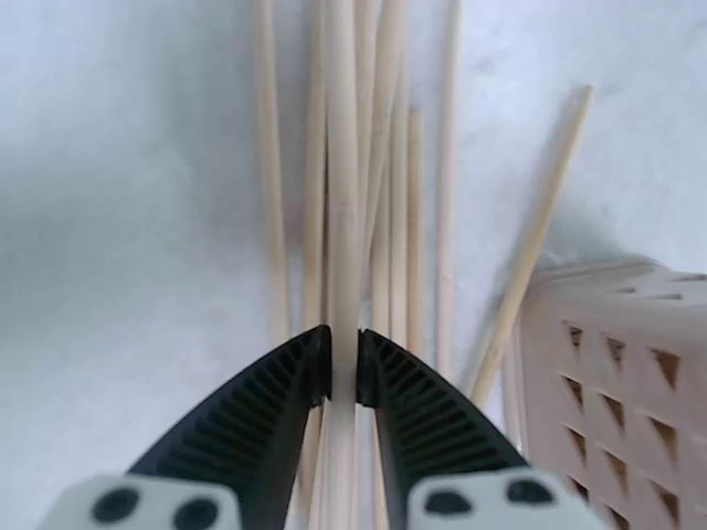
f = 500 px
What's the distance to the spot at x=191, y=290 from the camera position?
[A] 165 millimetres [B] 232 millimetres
A
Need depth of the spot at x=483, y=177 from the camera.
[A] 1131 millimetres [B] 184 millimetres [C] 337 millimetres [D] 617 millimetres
B
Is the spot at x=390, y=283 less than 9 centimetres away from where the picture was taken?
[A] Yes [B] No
B
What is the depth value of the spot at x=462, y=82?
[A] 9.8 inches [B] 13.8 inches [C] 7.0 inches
C
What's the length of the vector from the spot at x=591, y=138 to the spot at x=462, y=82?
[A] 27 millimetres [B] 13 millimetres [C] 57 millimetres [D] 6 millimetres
C
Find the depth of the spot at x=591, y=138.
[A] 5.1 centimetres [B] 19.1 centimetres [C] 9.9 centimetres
B
